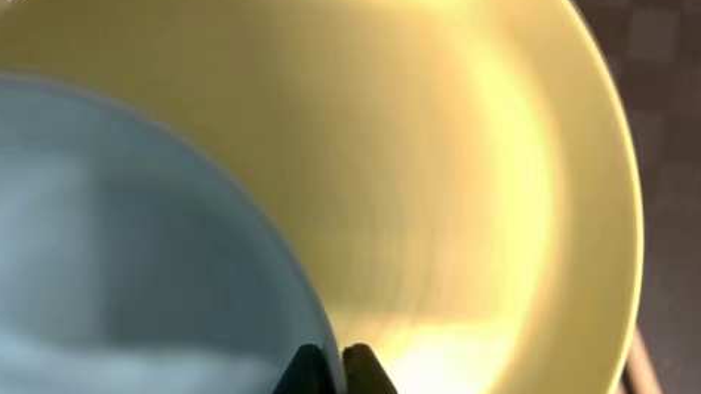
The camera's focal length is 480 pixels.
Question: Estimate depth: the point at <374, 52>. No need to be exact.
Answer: 5 inches

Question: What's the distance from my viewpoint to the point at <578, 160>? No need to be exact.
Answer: 4 inches

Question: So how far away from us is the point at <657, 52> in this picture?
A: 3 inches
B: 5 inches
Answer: B: 5 inches

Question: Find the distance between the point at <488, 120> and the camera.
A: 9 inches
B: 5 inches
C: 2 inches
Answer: B: 5 inches

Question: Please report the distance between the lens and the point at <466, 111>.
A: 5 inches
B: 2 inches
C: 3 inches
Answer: A: 5 inches

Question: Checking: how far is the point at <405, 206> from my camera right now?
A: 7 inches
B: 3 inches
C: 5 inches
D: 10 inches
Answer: C: 5 inches

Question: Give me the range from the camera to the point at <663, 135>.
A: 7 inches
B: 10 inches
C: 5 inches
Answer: C: 5 inches

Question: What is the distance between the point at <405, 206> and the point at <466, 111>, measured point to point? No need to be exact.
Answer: 1 inch

